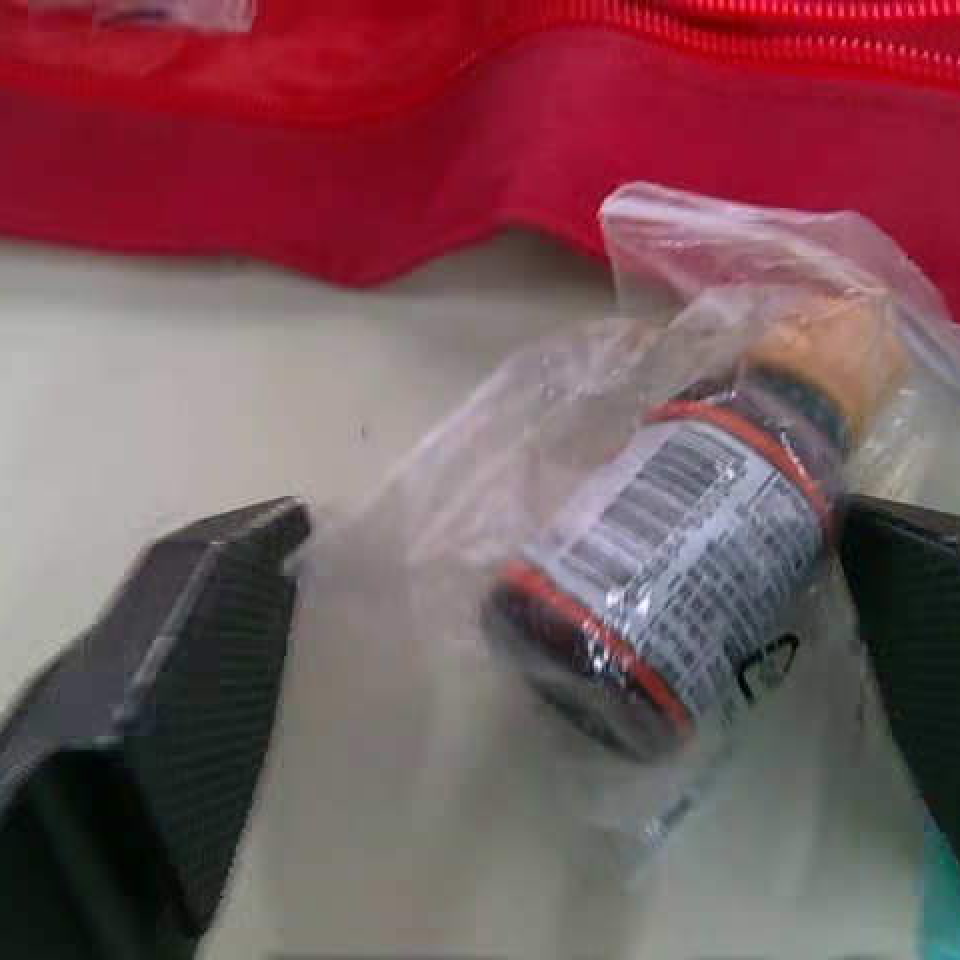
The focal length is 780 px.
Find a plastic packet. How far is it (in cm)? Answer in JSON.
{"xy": [617, 521], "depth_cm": 8.1}
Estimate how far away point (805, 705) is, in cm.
9.7
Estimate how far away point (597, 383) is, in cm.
10.2
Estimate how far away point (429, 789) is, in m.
0.10
